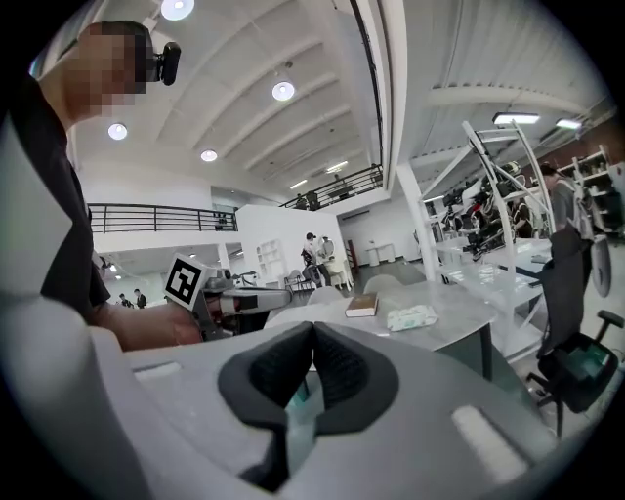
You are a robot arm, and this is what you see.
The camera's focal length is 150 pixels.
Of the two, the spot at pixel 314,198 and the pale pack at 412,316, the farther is the spot at pixel 314,198.
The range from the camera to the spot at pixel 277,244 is 4.76 m.
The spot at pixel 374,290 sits 1.20 m from the camera.
